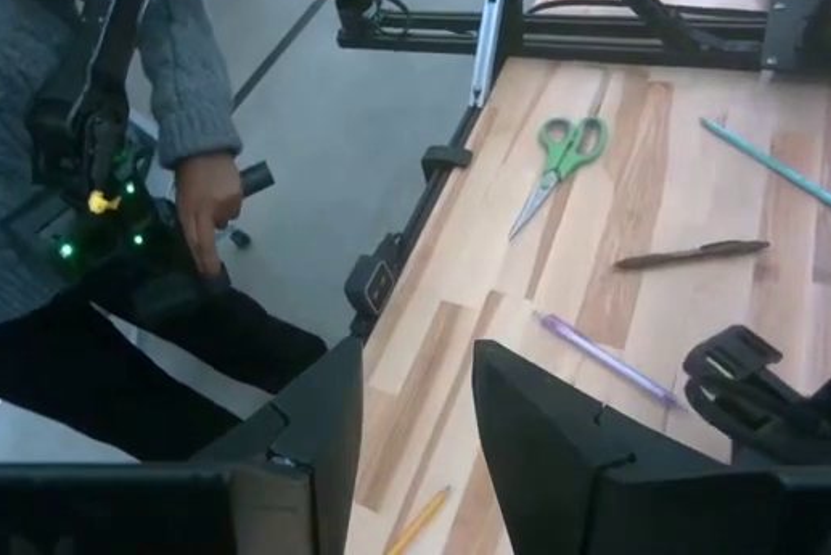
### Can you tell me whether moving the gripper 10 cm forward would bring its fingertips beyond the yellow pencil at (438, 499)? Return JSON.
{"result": false}

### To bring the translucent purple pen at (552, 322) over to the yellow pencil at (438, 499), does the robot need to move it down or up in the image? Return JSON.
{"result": "down"}

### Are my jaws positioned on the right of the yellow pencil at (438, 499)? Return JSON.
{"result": false}

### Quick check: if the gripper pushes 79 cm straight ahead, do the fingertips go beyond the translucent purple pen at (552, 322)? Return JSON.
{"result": true}

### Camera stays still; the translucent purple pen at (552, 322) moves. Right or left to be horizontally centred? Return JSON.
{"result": "left"}

